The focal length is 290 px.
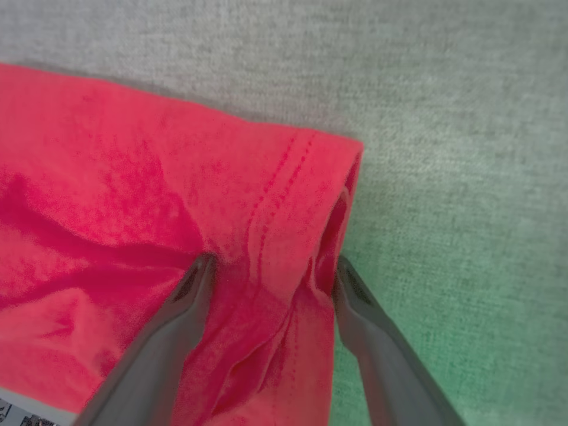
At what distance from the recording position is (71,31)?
0.305 feet

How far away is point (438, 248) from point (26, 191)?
14.3 cm

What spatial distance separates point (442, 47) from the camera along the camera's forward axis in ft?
0.251

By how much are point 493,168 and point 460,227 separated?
17 millimetres

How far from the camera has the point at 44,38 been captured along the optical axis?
0.095 metres

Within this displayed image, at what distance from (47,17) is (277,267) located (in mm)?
118

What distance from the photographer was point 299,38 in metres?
0.082

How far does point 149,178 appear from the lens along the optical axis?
94 mm

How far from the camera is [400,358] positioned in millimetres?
67

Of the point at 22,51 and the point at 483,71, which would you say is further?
the point at 22,51

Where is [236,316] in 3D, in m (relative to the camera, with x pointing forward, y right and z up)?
(0.098, -0.016, -0.035)

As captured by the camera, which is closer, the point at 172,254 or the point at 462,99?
the point at 462,99

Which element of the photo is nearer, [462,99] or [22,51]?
[462,99]

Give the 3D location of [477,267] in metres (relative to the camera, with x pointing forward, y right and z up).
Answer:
(0.083, 0.053, -0.015)

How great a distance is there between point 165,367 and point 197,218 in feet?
0.143

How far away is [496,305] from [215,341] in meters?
0.085

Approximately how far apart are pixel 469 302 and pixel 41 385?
17.3 centimetres

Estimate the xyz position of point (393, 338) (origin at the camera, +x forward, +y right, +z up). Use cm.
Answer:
(7.1, 2.6, -3.0)

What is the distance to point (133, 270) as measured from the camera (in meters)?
0.102

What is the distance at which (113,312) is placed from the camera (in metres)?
0.101

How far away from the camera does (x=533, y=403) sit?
0.280ft
